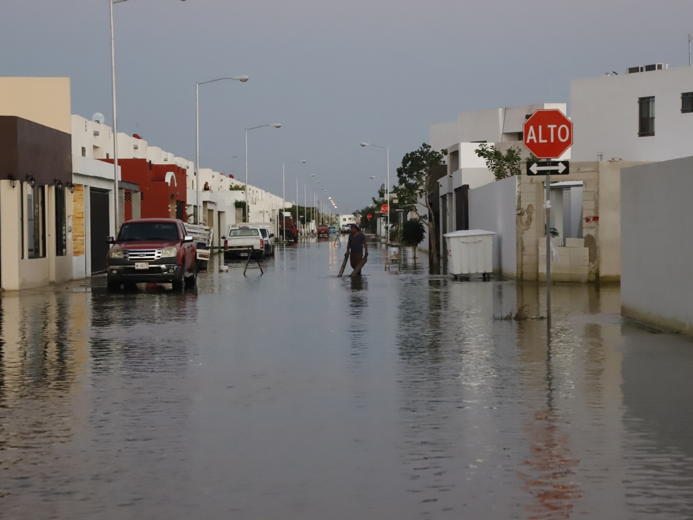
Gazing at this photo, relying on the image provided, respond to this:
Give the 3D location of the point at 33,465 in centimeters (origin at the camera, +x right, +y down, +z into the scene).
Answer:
(-216, 142, 687)

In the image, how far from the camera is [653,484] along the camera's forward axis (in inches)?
246

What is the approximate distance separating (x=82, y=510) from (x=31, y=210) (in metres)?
24.5

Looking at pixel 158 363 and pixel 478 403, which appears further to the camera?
pixel 158 363

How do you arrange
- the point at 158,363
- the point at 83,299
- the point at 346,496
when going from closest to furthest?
the point at 346,496 → the point at 158,363 → the point at 83,299

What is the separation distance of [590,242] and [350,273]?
9.50 meters

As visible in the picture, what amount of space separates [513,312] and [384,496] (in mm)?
12349

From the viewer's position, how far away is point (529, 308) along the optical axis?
1892 cm

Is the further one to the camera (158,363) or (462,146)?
(462,146)

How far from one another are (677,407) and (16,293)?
20338 millimetres

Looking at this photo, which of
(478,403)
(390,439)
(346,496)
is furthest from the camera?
(478,403)

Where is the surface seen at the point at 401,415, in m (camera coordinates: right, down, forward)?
(0.47, 1.35, 8.63)

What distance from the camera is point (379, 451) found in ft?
23.8

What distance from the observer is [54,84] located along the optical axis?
36.4 metres

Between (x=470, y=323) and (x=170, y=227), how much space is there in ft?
44.8

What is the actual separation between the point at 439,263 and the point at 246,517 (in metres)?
37.9

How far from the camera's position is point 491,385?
402 inches

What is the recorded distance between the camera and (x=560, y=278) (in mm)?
27868

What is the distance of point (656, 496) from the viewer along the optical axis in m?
5.97

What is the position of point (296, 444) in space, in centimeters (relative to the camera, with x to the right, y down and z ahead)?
(-38, 139, 750)

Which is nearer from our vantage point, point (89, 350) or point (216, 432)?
point (216, 432)

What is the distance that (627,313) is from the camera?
17275 millimetres

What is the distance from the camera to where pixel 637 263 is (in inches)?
656
